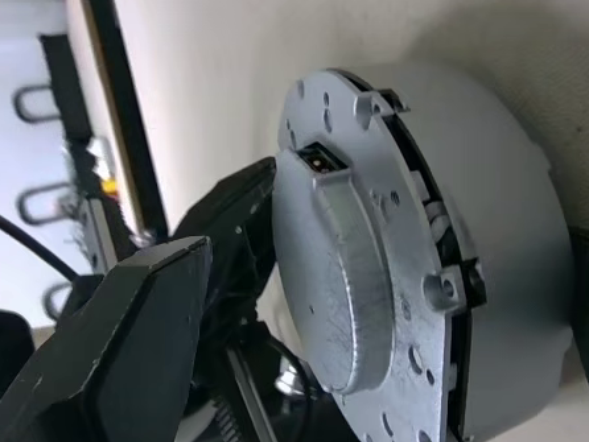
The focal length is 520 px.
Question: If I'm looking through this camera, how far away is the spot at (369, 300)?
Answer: Close to 0.093 meters.

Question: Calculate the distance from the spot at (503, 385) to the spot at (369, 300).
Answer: I get 0.027 meters.

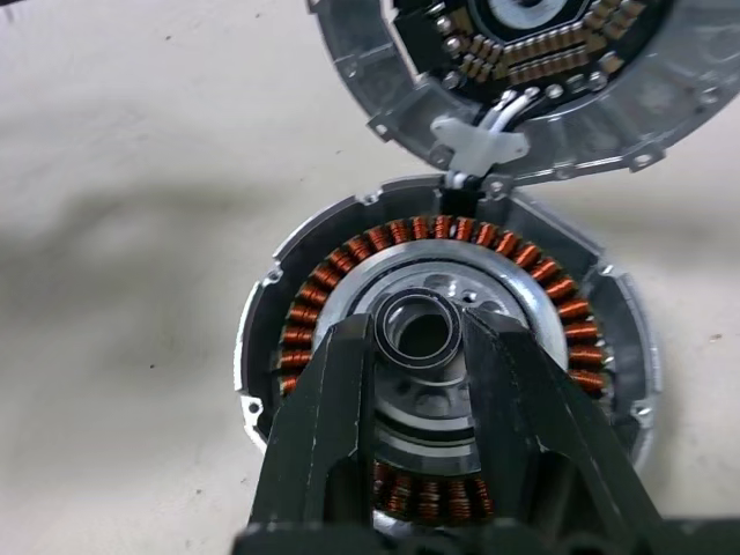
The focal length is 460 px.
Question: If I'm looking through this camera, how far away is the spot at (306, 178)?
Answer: Close to 0.165 meters.

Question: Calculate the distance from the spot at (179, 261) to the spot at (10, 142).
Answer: I get 0.115 meters.

